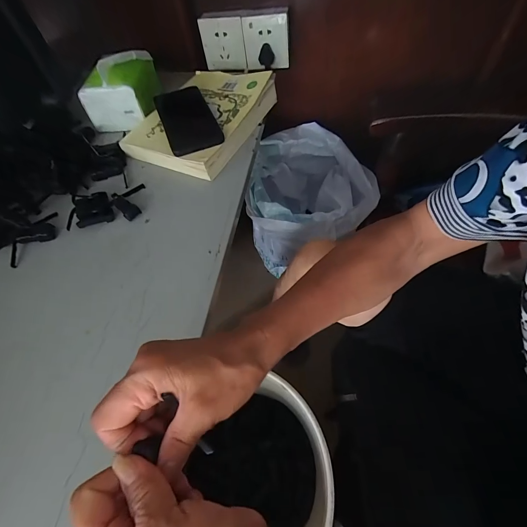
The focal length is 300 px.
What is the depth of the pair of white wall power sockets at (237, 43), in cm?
58.5
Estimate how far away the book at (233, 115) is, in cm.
48.4
